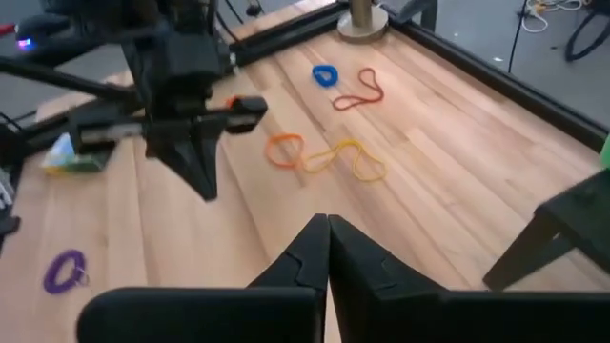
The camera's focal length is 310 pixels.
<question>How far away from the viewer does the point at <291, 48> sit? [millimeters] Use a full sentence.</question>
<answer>In camera coordinates, the point at <291, 48> has a depth of 620mm.</answer>
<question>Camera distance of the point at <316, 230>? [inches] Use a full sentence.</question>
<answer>Along the camera's viewing axis, the point at <316, 230> is 3.5in out.</answer>
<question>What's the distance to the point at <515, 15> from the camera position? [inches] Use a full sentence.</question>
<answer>The point at <515, 15> appears at a camera distance of 78.4in.</answer>
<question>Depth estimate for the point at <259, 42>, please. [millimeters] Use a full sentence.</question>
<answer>The point at <259, 42> lies at roughly 631mm from the camera.</answer>
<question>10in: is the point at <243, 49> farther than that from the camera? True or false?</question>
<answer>True</answer>
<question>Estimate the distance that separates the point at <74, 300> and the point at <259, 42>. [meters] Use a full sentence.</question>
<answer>The real-world distance between the point at <74, 300> and the point at <259, 42> is approximately 0.531m.</answer>
